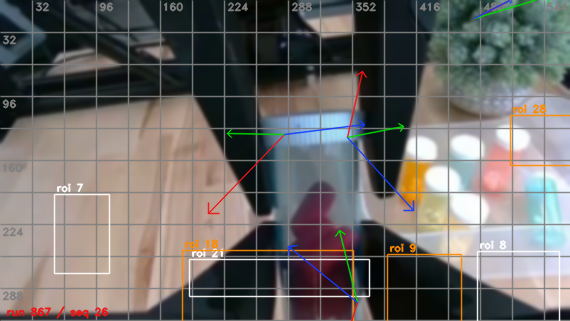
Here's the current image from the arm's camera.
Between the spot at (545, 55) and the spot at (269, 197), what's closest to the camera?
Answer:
The spot at (269, 197).
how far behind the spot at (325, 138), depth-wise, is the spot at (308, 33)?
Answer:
Approximately 0.449m.
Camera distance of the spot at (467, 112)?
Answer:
Approximately 0.430m.
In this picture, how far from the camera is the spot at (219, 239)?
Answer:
Approximately 0.335m.
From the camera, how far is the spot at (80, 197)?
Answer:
Approximately 0.388m.
